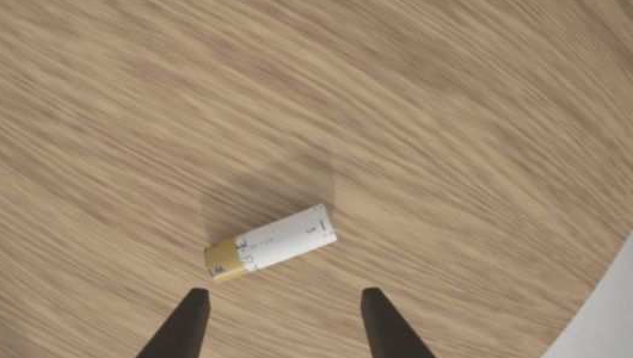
The camera sees the surface at (104, 122) at a depth of 7.5 inches.
In this image, the depth of the battery at (270, 244) is roughly 7.9 inches.
The estimated depth of the surface at (179, 228) from the camera is 8.4 inches.
Of the surface at (219, 253) and the surface at (404, 252), the one nearer the lens is the surface at (219, 253).
Along the camera's viewing axis, the surface at (317, 71) is 7.7 inches out.
distance from the battery at (270, 244) to the surface at (179, 228) is roughly 2.2 inches
